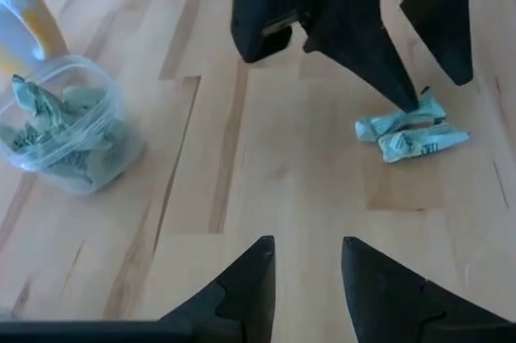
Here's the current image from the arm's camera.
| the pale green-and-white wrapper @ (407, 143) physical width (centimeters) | 1.6 |
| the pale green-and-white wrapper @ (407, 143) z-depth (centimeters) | 20.9 |
